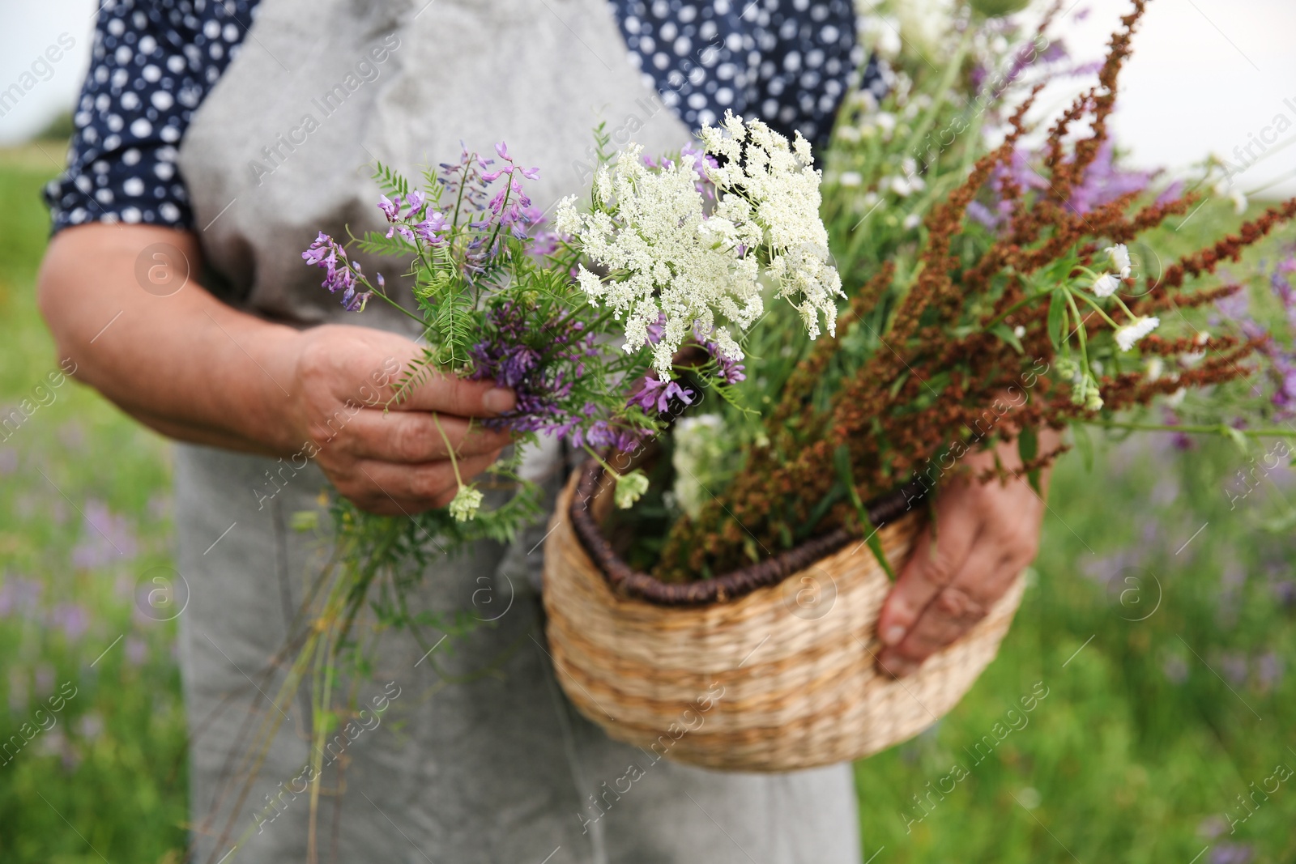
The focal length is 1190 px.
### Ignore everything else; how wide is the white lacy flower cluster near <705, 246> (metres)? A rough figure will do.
0.10 meters

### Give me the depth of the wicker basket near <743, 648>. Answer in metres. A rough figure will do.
0.66 meters

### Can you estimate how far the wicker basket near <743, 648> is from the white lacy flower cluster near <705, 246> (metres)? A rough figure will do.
0.27 meters

